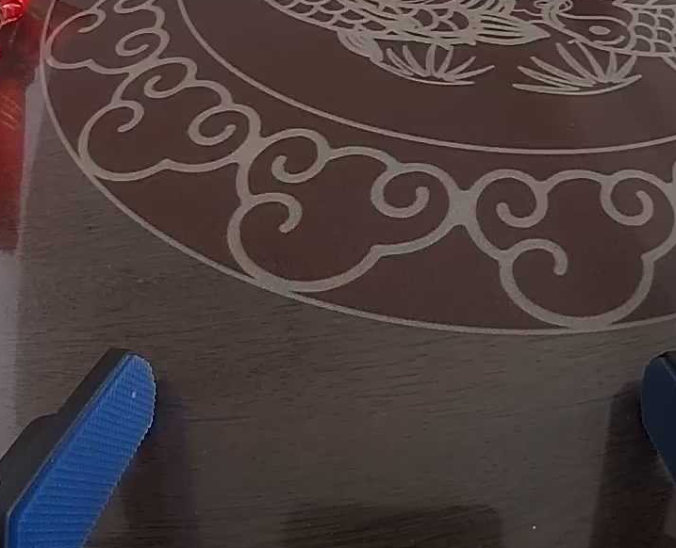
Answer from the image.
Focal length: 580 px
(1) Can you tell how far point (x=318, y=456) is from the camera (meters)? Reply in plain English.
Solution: Along the camera's viewing axis, point (x=318, y=456) is 0.111 meters out.
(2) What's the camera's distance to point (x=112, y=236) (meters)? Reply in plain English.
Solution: The z-distance from the camera to point (x=112, y=236) is 0.138 meters.
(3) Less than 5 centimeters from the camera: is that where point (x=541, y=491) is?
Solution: No
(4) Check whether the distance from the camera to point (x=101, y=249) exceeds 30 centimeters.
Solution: No
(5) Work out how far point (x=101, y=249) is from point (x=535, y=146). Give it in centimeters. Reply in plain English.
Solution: From point (x=101, y=249) to point (x=535, y=146) it is 11.4 centimeters.
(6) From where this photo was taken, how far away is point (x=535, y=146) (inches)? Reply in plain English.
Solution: The estimated depth of point (x=535, y=146) from the camera is 5.6 inches.
